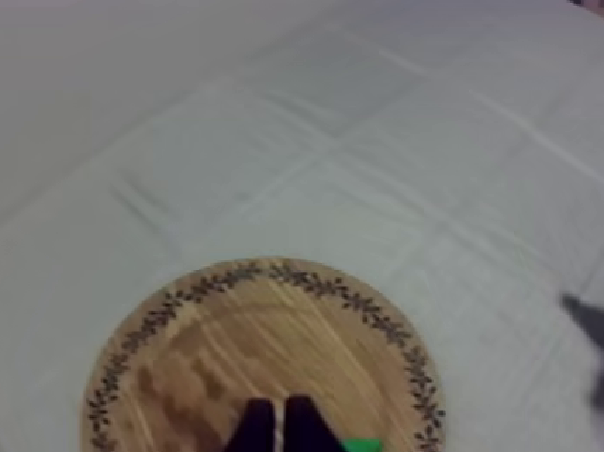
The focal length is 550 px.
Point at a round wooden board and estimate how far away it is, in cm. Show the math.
Position in the image: (268, 328)
Endpoints: (84, 401), (435, 373)
Size in the image = √((435 − 84)² + (401 − 373)²) = 352 px
True size ≈ 33.1 cm
Depth = focal length × true size / size in the image = 550 × 33.1 / 352 = 51.7 cm
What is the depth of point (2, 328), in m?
0.562
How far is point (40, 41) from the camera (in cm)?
52.4
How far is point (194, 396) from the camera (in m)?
0.494
